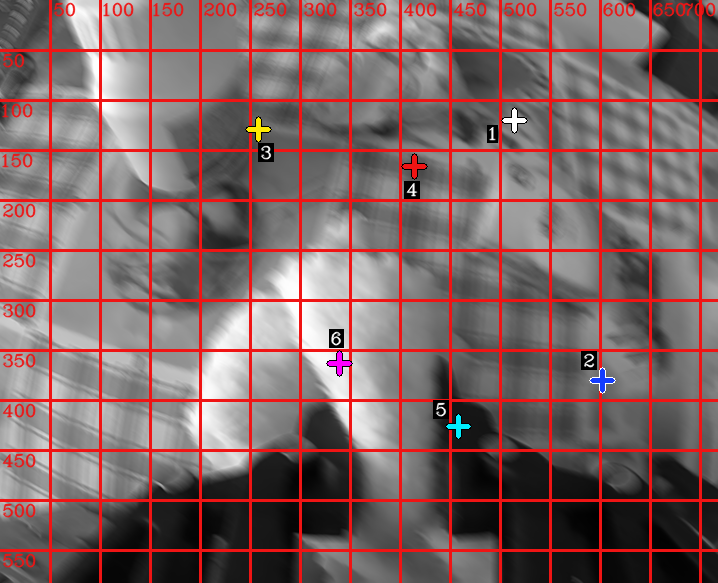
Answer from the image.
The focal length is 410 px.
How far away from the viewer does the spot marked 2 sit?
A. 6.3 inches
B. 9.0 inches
A.
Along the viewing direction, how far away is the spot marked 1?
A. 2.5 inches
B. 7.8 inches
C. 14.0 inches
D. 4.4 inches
B.
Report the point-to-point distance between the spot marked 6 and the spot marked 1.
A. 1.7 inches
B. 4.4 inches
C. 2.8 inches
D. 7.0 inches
D.
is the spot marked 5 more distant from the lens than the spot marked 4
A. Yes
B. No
B.
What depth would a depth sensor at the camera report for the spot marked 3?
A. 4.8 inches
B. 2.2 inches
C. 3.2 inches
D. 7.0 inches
D.
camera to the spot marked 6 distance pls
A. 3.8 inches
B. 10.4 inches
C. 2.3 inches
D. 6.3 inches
A.
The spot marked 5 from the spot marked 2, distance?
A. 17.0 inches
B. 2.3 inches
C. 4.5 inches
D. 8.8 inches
C.
